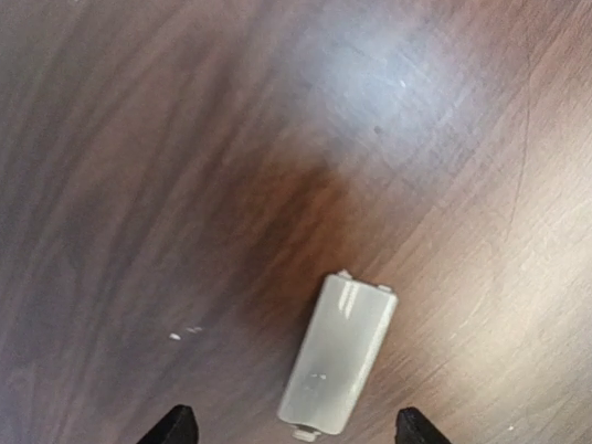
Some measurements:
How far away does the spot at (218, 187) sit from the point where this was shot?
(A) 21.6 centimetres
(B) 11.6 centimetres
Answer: B
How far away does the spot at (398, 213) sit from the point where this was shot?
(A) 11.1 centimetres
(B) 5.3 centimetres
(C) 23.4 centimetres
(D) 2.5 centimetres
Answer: A
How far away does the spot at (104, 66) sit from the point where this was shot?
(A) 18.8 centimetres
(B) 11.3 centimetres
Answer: B
